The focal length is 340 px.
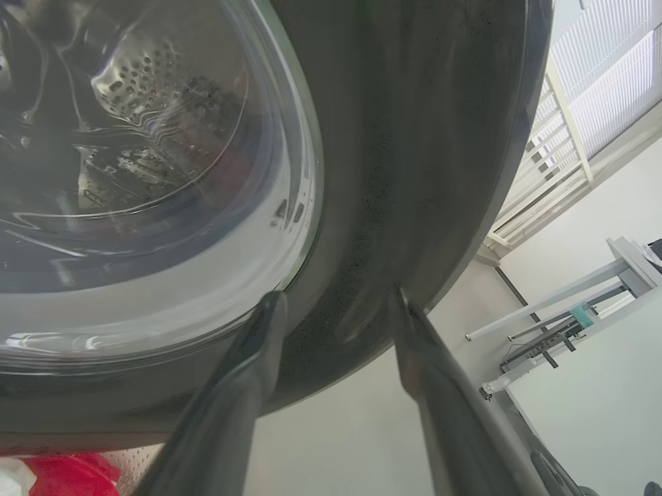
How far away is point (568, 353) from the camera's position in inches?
44.64

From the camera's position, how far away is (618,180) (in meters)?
2.014

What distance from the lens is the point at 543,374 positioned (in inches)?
46.24

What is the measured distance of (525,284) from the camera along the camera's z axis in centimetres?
229.6

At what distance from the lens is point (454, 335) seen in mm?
1492

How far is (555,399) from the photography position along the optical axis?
112.1 centimetres

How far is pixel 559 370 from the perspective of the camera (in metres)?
1.138

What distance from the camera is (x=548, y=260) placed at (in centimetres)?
221.3

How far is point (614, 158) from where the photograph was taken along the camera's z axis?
6.758ft
